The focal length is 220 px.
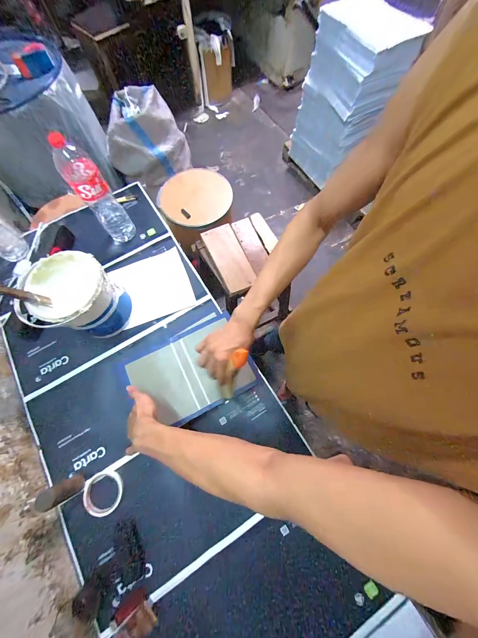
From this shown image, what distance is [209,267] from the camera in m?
0.984

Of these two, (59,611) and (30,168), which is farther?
(30,168)

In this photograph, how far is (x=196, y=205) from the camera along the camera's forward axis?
121.1 cm

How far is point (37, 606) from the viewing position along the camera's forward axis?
46.1 cm

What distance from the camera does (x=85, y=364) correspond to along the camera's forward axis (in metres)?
0.682

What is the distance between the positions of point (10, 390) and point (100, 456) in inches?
13.46

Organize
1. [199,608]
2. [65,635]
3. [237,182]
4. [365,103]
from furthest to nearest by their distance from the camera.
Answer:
[237,182]
[365,103]
[199,608]
[65,635]

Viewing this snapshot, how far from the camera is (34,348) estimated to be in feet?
2.334

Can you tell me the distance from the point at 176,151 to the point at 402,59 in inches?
52.39

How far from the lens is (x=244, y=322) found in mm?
427

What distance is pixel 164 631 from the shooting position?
510 mm

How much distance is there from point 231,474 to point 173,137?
65.78 inches

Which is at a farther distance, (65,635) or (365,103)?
(365,103)

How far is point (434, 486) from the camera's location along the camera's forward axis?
6.89 inches

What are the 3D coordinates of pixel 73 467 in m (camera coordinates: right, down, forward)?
(-0.449, 0.405, 0.600)

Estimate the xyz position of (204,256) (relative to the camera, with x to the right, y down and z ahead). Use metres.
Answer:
(-0.154, -0.275, 1.000)

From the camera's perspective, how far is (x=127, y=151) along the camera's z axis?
4.197 feet

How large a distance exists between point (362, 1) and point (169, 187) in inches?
60.85

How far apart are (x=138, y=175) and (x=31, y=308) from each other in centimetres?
130.9

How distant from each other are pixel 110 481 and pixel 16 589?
0.701 feet

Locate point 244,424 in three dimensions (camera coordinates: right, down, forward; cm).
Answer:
(1.3, 29.3, 62.0)

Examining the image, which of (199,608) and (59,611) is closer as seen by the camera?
(59,611)

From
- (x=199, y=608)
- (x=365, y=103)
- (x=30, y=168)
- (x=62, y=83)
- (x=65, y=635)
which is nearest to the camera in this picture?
(x=65, y=635)
